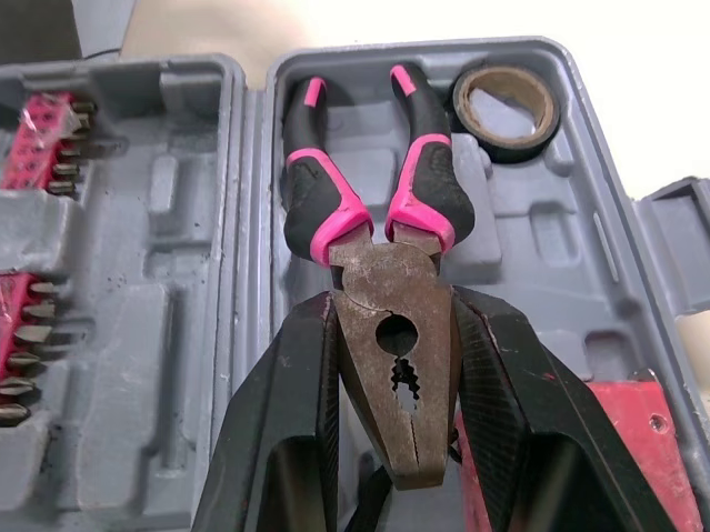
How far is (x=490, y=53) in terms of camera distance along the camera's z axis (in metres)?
0.17

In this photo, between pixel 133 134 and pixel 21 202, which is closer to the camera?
pixel 21 202

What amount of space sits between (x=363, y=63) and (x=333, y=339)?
0.436 ft

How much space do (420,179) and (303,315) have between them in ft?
0.18

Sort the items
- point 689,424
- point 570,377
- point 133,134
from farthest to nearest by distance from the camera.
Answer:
point 133,134 → point 689,424 → point 570,377

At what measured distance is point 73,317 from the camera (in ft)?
0.47

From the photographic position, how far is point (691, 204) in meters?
0.13

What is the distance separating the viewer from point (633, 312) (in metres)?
0.13

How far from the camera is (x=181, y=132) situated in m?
0.17

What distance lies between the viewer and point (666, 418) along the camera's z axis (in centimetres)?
11.6

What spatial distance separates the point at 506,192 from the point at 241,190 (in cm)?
9.4

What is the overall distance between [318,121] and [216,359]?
8.8 centimetres

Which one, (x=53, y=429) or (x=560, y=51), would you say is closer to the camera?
(x=53, y=429)

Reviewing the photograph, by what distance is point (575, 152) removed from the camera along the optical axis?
0.520ft

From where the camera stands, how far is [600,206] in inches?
5.76

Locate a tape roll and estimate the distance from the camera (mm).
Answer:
(503, 97), 174 mm

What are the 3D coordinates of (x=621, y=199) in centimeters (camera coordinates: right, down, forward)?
(8.8, -2.2, 14.2)

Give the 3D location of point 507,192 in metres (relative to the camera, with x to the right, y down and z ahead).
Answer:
(0.055, -0.027, 0.158)
